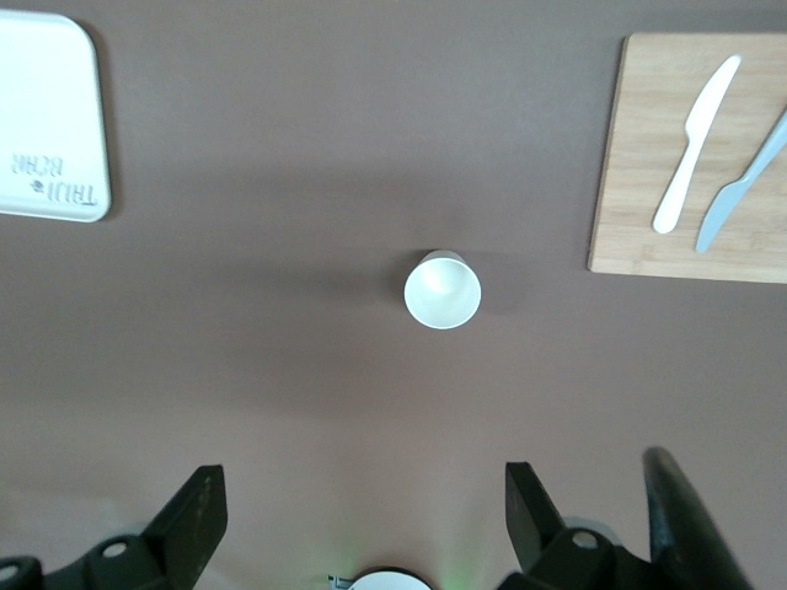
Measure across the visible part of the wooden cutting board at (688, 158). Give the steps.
Actual size ≈ 24.3 cm
Edge pixels: (687, 277), (690, 35)
Size in the image = √((690 − 687)² + (277 − 35)²) = 242 px
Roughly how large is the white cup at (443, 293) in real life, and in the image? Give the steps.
Actual size ≈ 7.7 cm
Edge pixels: (417, 266), (469, 319)
Size in the image = √((469 − 417)² + (319 − 266)²) = 74 px
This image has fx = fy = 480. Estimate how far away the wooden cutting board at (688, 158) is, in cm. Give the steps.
Distance from the camera = focal length × actual size ÷ size in the image = 480 × 24.3 ÷ 242 = 48.2 cm
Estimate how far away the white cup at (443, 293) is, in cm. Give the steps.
Distance from the camera = focal length × actual size ÷ size in the image = 480 × 7.7 ÷ 74 = 49.9 cm
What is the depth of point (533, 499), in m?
0.123
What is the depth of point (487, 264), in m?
0.550
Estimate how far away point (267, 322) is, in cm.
59.9
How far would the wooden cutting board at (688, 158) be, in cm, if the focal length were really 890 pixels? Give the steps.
Distance from the camera = focal length × actual size ÷ size in the image = 890 × 24.3 ÷ 242 = 89.4 cm
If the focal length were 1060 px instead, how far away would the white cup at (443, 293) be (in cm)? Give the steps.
Distance from the camera = focal length × actual size ÷ size in the image = 1060 × 7.7 ÷ 74 = 110.3 cm
